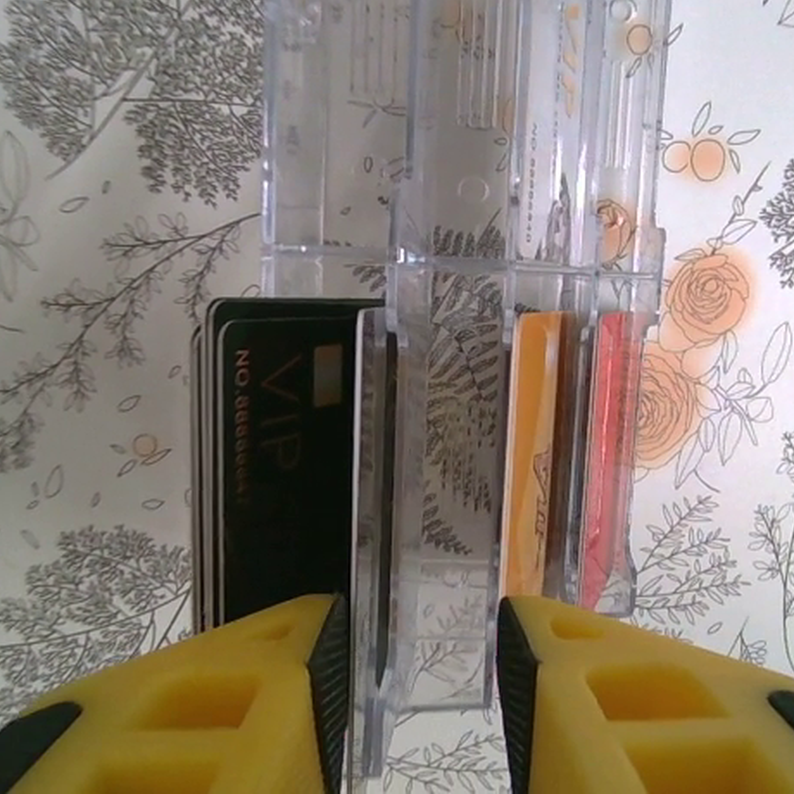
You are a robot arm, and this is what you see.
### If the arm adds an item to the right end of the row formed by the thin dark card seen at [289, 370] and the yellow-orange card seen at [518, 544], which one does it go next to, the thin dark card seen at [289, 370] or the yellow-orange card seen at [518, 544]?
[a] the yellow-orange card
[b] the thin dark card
a

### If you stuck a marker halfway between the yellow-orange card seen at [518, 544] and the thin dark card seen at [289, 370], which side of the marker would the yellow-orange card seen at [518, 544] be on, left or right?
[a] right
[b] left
a

